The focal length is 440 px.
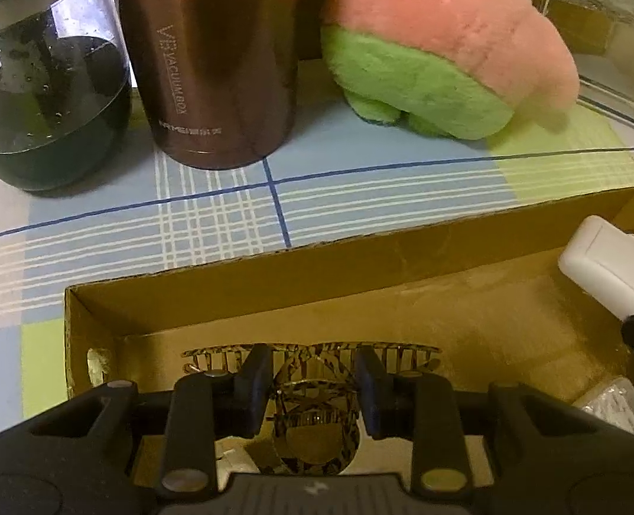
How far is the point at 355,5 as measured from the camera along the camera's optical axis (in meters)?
0.246

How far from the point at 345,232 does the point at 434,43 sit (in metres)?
0.130

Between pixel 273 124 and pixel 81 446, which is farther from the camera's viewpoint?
pixel 273 124

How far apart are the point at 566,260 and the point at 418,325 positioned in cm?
9.4

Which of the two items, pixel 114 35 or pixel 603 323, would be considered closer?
pixel 114 35

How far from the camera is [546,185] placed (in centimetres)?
31.1

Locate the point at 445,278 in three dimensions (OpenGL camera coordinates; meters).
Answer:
(0.077, -0.013, -0.257)

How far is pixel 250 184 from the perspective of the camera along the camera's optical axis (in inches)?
11.38

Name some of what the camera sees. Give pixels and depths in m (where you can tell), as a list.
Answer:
- dark green glass jar (38, 67)
- shallow cardboard box (233, 274): 0.196 m
- brown vacuum flask (210, 32): 0.209 m

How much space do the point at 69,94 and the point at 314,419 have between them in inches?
8.54

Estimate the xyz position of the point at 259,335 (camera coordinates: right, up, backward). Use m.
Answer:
(-0.031, -0.042, -0.233)

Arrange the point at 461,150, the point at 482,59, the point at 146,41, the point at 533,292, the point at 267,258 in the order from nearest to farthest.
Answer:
the point at 267,258
the point at 146,41
the point at 482,59
the point at 533,292
the point at 461,150

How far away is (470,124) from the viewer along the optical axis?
0.943ft

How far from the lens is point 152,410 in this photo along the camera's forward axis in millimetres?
93

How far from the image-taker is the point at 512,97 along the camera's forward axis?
27.2 cm

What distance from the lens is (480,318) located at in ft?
0.814

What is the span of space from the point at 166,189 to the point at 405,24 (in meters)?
0.187

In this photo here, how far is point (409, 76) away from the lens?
0.842ft
